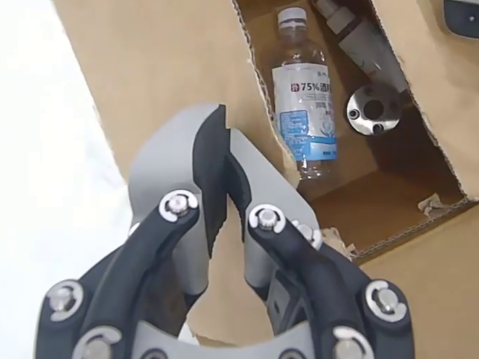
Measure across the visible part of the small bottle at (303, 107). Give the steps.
Real span ≈ 17.3 cm
Edges: (292, 7), (311, 179)
Span in pixels = √((311 - 292)² + (179 - 7)²) = 173 px
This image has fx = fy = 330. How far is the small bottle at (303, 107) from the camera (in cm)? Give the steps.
Depth = focal length × real span / span in pixels = 330 × 17.3 / 173 = 33.0 cm
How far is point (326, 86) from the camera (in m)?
0.31
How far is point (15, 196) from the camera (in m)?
0.34
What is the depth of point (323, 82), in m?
0.31
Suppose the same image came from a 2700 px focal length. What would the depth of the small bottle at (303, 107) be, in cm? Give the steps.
Depth = focal length × real span / span in pixels = 2700 × 17.3 / 173 = 270.0 cm
